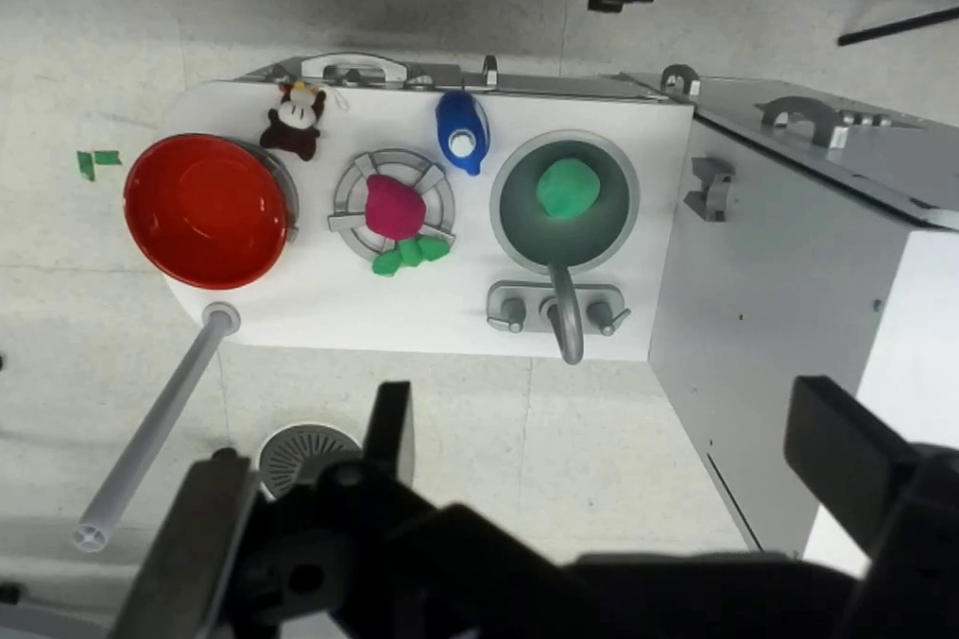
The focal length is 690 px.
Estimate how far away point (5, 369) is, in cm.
132.2
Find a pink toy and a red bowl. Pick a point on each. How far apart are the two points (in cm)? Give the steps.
Pink toy: at (393, 208), depth ≈ 69.9 cm
Red bowl: at (206, 210), depth ≈ 74.1 cm
Difference across the image ≈ 20.5 cm
Depth difference = 74.1 - 69.9 = 4.2 cm
Distance = √(difference across the image² + depth difference²) = √(20.5² + 4.2²) = 20.9 cm
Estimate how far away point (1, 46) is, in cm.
109.3
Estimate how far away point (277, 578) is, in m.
0.112
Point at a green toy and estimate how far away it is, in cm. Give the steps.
Pixel: (570, 188)
Edges: (545, 211), (589, 167)
Size in the image = √((589 - 545)² + (211 - 167)²) = 62 px
Physical size ≈ 6.4 cm
Depth = focal length × physical size / size in the image = 690 × 6.4 / 62 = 71.2 cm
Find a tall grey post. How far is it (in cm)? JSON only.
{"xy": [158, 420], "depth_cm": 65.6}
